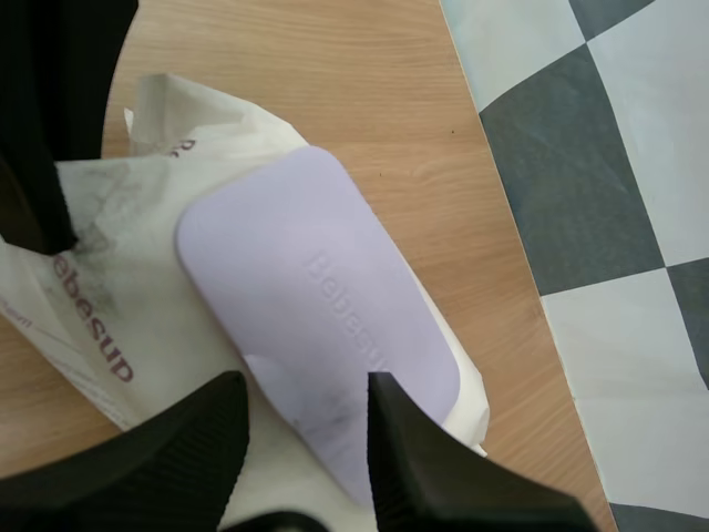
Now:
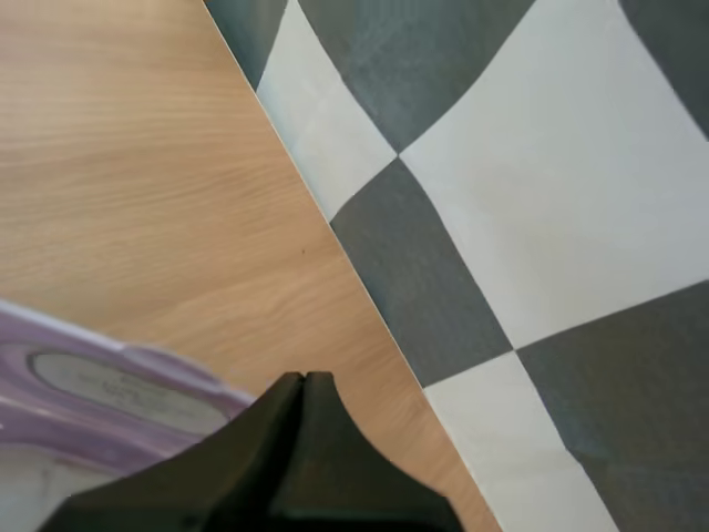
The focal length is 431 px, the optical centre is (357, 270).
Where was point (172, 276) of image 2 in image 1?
[338, 117]
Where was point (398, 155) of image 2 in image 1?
[586, 42]
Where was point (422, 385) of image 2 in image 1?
[541, 293]
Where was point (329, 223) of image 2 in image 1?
[479, 113]
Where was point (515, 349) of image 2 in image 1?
[667, 267]
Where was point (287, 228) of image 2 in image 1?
[441, 106]
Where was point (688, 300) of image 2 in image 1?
out of view
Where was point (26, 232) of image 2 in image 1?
[221, 35]
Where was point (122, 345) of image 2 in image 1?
hidden
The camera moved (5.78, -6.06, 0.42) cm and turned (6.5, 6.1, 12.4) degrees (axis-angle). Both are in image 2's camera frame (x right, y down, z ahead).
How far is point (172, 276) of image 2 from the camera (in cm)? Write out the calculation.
Match in image 1: (338, 117)
Lens distortion: small
Without the rotation = (338, 117) rotated by (-6.5, -6.1, -12.4) degrees = (267, 180)
Disparity in y = 180 - 276 = -96 px
Pixels from centre = 180 - 270 = -90 px
Depth = (focal length * move down - pixels from centre * move ahead) / disparity = (431 * (-6.06) - (-90) * 0.42) / (-96) = (-2611.86 - (-37.8)) / (-96) = -2574.06 / (-96) = 26.8 cm
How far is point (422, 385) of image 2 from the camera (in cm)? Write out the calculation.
Match in image 1: (541, 293)
Lens distortion: small
Without the rotation = (541, 293) rotated by (-6.5, -6.1, -12.4) degrees = (496, 306)
Disparity in y = 306 - 385 = -79 px
Pixels from centre = 306 - 270 = 36 px
Depth = (focal length * move down - pixels from centre * move ahead) / disparity = (431 * (-6.06) - 36 * 0.42) / (-79) = (-2611.86 - 15.12) / (-79) = -2626.98 / (-79) = 33.3 cm
